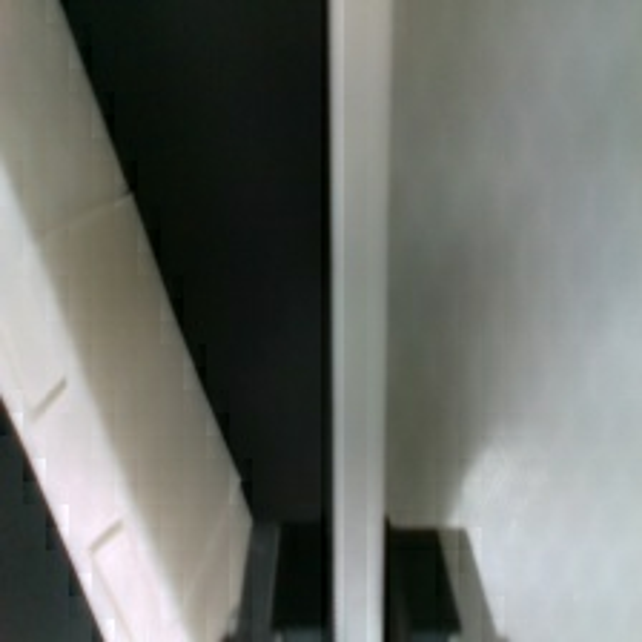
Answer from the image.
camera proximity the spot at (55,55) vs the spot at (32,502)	the spot at (55,55)
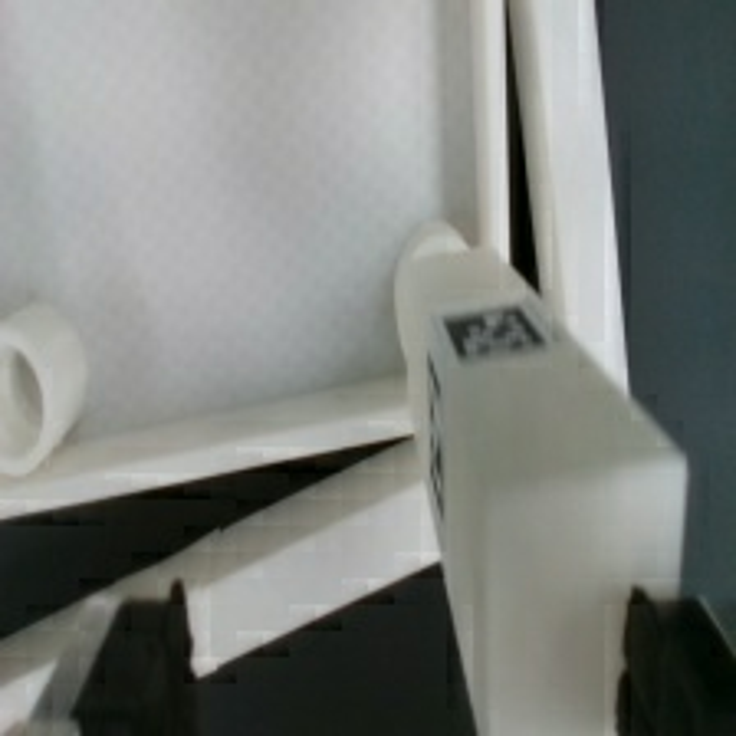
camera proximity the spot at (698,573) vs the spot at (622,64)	the spot at (622,64)
